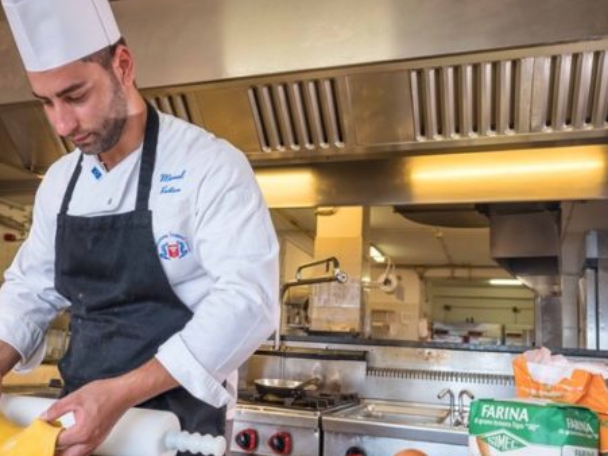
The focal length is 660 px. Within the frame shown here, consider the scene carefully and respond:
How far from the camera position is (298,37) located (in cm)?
228

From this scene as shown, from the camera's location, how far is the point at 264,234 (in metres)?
1.26

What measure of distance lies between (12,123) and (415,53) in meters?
1.94

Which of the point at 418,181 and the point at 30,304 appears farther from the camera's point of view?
the point at 418,181

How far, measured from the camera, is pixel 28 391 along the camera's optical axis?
9.07ft

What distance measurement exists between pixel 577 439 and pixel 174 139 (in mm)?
969

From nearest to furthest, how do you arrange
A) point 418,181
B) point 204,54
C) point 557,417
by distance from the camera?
point 557,417 < point 204,54 < point 418,181

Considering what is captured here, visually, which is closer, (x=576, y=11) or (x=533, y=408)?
(x=533, y=408)

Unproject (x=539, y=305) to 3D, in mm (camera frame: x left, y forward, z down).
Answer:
(-2072, 6118, 690)

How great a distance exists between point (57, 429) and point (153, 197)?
52 cm

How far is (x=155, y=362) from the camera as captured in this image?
3.61 feet

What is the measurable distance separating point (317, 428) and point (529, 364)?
1.42m

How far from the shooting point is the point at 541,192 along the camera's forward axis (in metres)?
3.25

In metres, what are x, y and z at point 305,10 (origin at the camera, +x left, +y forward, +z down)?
(0.00, 2.28, -0.75)

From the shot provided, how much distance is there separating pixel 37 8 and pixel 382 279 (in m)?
3.79

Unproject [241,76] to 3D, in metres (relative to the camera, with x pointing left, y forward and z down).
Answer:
(0.22, 2.34, -0.54)

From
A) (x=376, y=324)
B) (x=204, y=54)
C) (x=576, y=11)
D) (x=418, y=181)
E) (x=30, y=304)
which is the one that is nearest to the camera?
(x=30, y=304)

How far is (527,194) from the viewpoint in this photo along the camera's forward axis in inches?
129

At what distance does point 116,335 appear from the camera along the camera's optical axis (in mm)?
1301

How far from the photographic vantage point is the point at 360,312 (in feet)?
14.0

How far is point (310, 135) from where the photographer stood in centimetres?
270

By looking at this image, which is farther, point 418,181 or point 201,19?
point 418,181

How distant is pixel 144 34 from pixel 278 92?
56 cm
